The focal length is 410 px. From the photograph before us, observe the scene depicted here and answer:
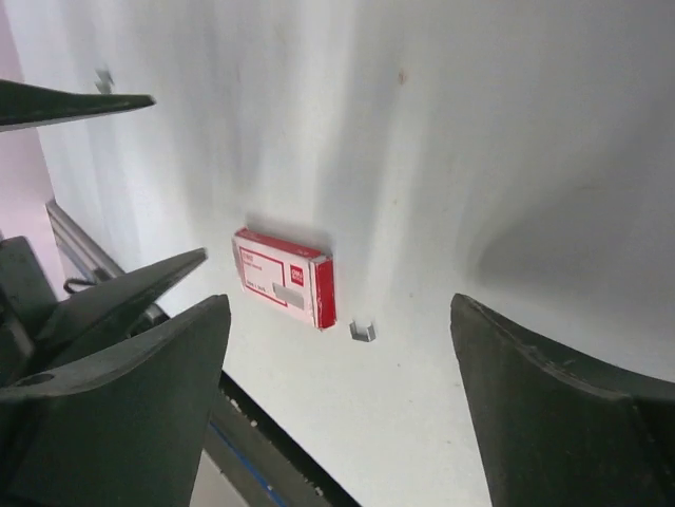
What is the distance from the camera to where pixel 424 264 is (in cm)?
16.2

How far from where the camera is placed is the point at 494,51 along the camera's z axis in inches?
4.73

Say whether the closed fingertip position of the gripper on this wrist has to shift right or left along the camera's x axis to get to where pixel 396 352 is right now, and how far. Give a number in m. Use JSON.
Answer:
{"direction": "right", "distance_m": 0.026}

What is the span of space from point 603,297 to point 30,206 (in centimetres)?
74.6

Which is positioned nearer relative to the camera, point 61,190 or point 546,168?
point 546,168

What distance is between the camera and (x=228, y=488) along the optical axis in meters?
0.41

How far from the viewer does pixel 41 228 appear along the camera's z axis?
64.0 cm

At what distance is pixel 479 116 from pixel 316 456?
9.36 inches

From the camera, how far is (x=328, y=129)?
17.7 cm

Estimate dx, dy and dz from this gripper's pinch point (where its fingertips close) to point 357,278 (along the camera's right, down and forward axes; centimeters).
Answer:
(0.8, -0.7, 4.2)

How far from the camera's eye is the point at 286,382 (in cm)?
27.3

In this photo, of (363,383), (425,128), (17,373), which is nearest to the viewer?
(425,128)

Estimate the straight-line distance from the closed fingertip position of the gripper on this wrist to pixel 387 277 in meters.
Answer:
0.04

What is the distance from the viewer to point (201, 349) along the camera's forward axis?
0.402ft

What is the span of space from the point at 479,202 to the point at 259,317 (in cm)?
17.6

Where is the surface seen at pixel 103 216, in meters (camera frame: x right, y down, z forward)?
(-0.267, -0.045, 0.458)

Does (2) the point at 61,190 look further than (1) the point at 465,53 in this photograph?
Yes

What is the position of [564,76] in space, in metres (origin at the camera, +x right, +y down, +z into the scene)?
(0.060, -0.048, 0.109)

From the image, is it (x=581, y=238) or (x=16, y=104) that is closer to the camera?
(x=581, y=238)

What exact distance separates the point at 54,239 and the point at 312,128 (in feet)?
2.16

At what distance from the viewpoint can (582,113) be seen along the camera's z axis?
0.11m

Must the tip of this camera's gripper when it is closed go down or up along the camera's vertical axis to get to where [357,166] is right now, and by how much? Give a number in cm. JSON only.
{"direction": "up", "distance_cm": 5.4}

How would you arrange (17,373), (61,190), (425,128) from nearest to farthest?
(425,128) → (17,373) → (61,190)

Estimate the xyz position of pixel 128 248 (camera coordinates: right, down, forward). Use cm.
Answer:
(-22.5, -0.8, 43.0)

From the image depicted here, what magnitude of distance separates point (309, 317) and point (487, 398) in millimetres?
115

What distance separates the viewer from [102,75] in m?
0.33

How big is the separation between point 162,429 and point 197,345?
0.03 m
